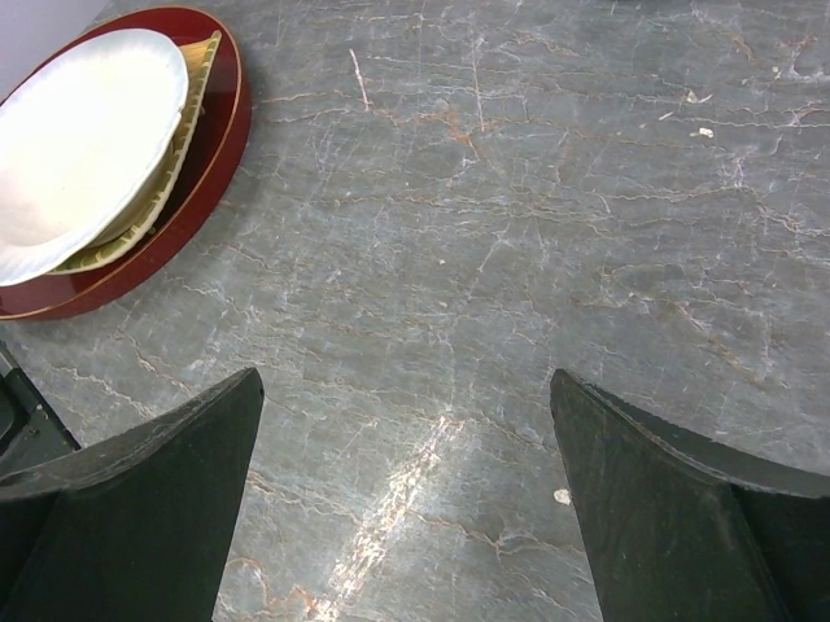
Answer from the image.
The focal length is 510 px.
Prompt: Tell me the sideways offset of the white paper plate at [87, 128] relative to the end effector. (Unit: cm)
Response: left: 24.3

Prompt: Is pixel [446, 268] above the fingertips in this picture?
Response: Yes.

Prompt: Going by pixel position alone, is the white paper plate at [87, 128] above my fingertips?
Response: Yes.

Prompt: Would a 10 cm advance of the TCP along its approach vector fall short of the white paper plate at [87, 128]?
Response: Yes.

